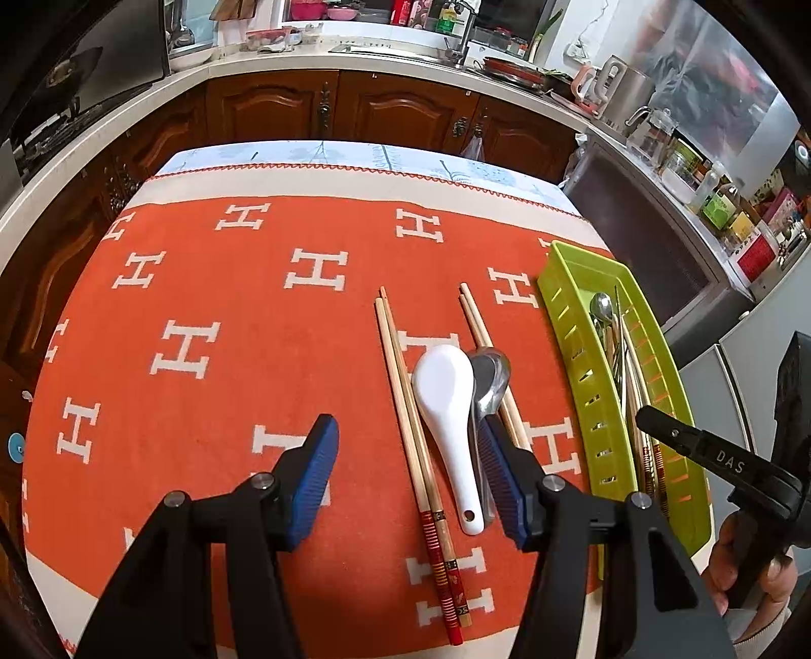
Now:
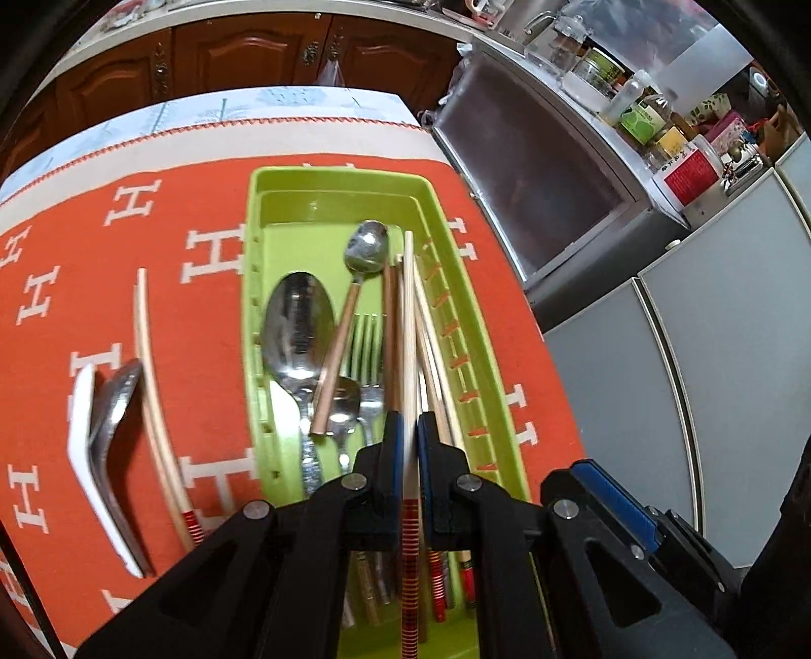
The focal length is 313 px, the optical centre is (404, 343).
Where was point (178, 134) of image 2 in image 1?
[426, 181]
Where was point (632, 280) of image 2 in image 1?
[715, 346]
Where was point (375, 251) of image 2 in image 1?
[609, 312]
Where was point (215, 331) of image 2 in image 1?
[532, 342]
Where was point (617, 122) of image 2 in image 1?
[699, 210]
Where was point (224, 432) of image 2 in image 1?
[550, 408]
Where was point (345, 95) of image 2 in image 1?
[527, 181]
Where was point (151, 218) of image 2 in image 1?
[446, 246]
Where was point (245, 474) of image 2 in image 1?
[564, 437]
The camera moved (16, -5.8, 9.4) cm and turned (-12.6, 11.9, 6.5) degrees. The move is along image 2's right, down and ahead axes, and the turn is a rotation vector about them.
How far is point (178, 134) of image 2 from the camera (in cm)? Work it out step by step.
Same point in image 1: (426, 181)
Lens distortion: too large to triangulate
Estimated depth ~ 19.8 cm
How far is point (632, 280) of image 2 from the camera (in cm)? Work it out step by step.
Same point in image 1: (715, 346)
Lens distortion: too large to triangulate
Estimated depth ~ 40.0 cm
